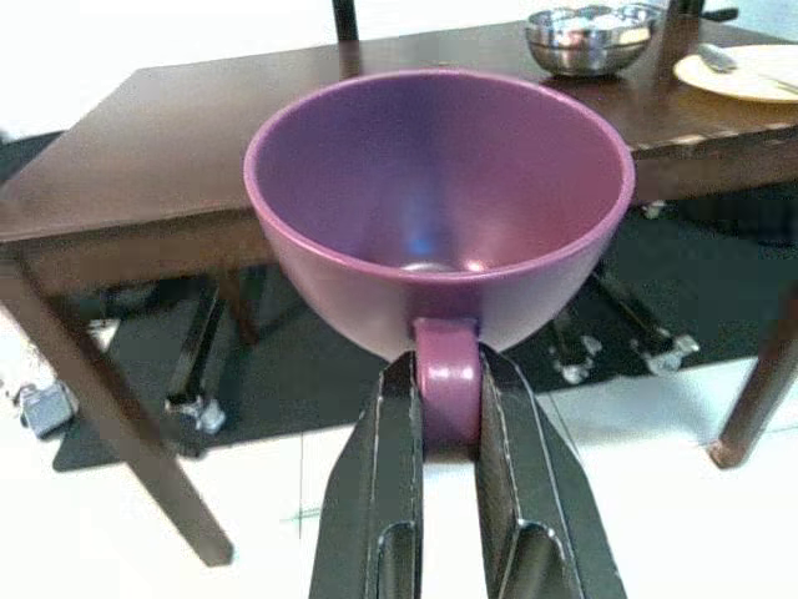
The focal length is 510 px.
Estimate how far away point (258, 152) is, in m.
0.121
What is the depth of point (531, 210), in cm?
16.1
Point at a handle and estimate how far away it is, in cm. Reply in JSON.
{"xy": [447, 352], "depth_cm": 9.5}
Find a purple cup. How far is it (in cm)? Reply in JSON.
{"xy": [437, 206], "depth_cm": 18.2}
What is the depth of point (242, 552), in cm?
87.7
